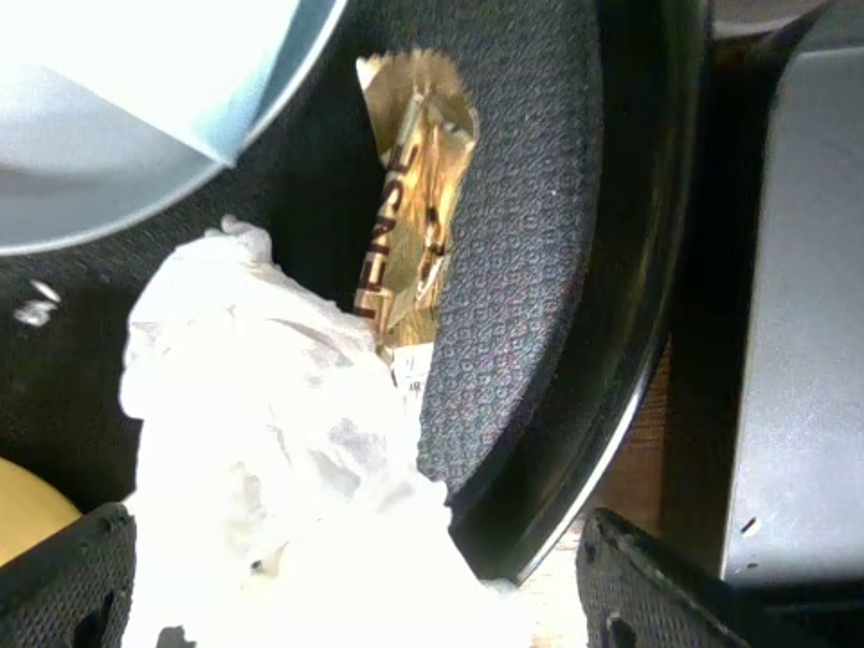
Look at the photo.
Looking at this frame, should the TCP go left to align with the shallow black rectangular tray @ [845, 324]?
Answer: no
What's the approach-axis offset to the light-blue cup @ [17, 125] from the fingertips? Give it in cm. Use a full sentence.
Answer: Projected onto the approach axis, the distance from the fingertips to the light-blue cup @ [17, 125] comes to 8.2 centimetres.
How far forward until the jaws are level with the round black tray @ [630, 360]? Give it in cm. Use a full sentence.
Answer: Along the tool axis, the round black tray @ [630, 360] sits beyond the tool tip by 6.2 centimetres.
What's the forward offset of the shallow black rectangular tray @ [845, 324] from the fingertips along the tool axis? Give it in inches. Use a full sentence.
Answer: Projected onto the approach axis, the distance from the fingertips to the shallow black rectangular tray @ [845, 324] comes to 3.1 inches.
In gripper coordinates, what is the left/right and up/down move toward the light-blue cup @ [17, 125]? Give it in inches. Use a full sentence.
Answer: To center the light-blue cup @ [17, 125] on the tool axis, the gripper moves 3.4 inches left and 2.2 inches up.
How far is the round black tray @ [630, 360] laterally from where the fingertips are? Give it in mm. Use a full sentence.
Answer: The lateral offset of the round black tray @ [630, 360] from the gripper fingertips is 72 millimetres right.
